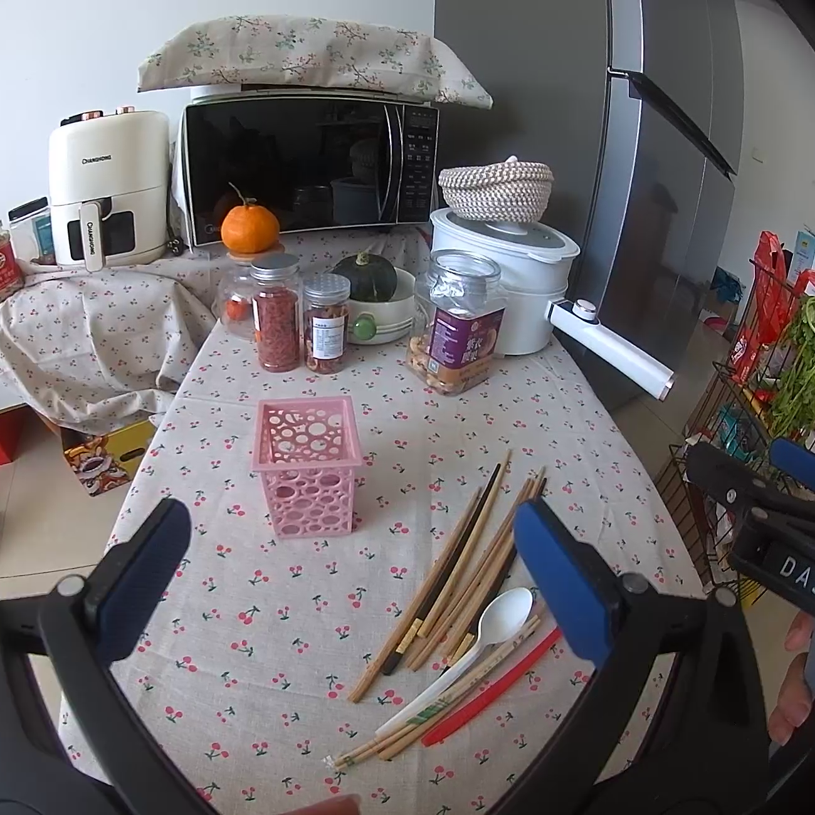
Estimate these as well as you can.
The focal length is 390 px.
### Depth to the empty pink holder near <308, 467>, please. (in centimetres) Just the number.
25.6

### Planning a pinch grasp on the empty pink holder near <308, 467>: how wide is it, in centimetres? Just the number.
7.4

